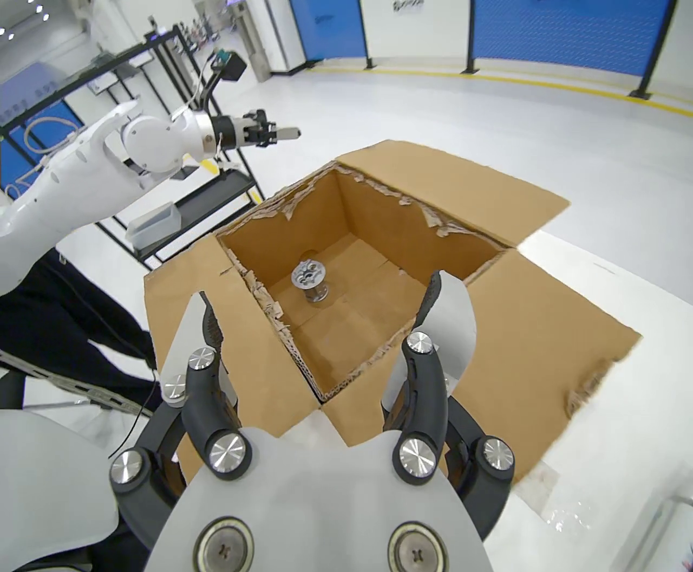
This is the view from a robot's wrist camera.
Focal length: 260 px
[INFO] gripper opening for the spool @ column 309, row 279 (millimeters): 50
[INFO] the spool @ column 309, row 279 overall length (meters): 0.07
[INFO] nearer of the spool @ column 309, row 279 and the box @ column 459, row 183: box
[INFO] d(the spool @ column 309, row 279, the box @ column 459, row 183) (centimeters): 25
